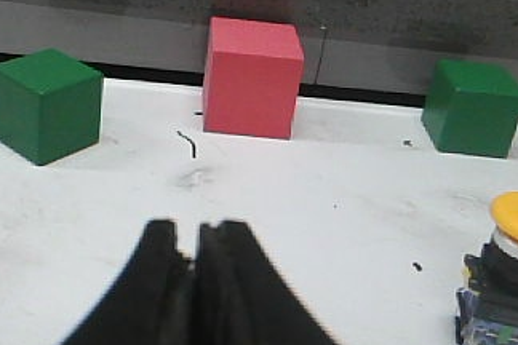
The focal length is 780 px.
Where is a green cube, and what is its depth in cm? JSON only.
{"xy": [47, 95], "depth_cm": 44.5}
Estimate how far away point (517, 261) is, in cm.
33.8
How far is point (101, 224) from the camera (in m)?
0.420
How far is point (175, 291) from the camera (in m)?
0.104
